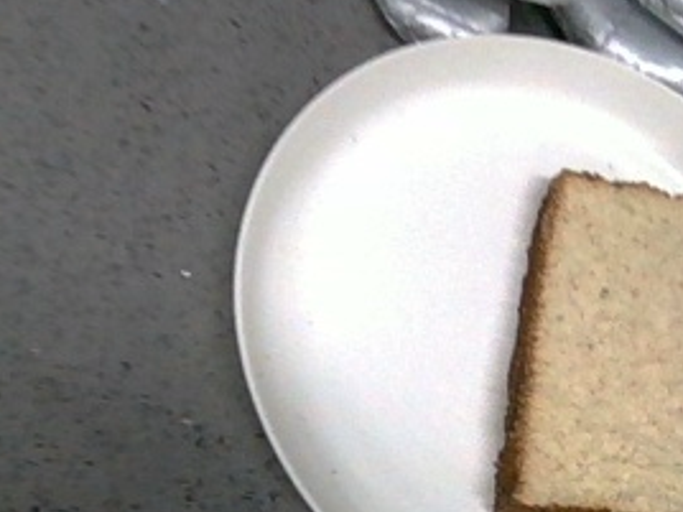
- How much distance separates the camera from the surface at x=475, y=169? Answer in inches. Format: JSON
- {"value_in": 13.0}
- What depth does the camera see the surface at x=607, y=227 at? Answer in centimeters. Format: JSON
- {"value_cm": 31.1}
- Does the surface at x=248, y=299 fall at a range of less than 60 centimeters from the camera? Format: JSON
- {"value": true}
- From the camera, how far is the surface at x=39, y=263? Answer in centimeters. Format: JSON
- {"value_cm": 27.6}
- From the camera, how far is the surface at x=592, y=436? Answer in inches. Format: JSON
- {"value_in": 11.0}
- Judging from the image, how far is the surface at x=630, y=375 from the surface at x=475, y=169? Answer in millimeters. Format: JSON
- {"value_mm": 82}
